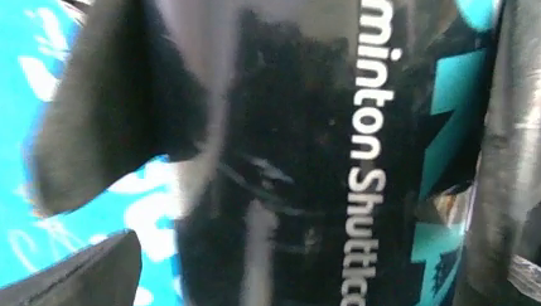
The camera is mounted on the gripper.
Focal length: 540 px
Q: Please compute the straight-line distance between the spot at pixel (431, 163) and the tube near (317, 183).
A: They're about 1.9 cm apart.
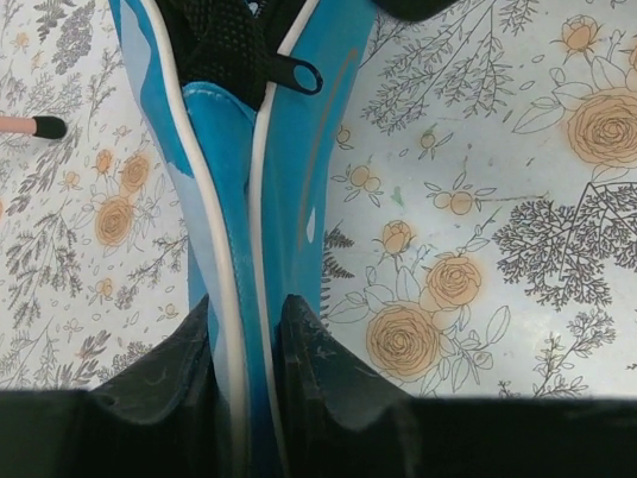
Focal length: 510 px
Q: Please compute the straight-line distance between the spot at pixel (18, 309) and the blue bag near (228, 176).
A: They're about 39.9 cm apart.
